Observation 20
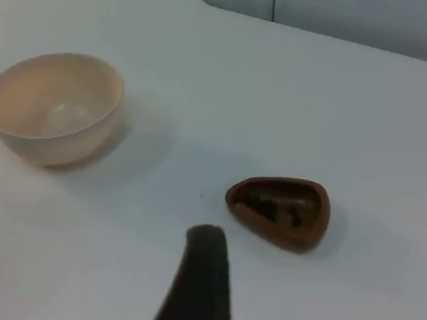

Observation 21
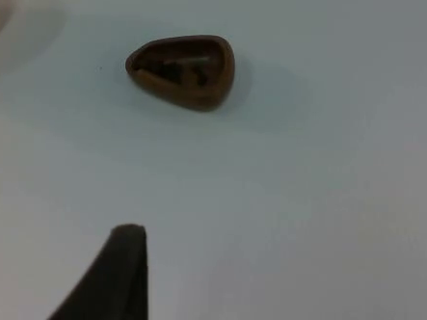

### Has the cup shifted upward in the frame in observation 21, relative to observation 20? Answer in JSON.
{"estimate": "yes"}

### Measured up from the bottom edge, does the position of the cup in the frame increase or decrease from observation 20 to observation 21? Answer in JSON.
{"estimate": "increase"}

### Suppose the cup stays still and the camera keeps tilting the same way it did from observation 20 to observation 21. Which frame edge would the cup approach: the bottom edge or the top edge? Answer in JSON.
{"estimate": "the top edge"}

